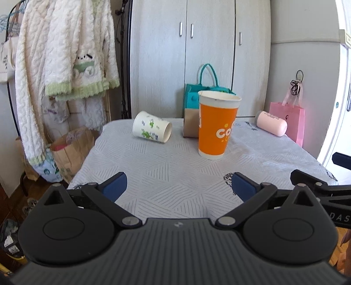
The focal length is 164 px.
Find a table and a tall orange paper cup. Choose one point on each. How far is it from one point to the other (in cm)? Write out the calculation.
Table: at (175, 171), depth ≈ 29.9 cm
Tall orange paper cup: at (217, 126), depth ≈ 30.3 cm
Gap across the image ≈ 11.5 cm
Depth gap = 30.3 - 29.9 = 0.4 cm
Distance = sqrt(gap across the image^2 + depth gap^2) = sqrt(11.5^2 + 0.4^2) = 11.5 cm
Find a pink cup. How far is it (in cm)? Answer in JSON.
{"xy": [272, 123], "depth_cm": 47.1}
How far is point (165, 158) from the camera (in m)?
0.34
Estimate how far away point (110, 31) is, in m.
0.72
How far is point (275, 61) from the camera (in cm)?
102.5
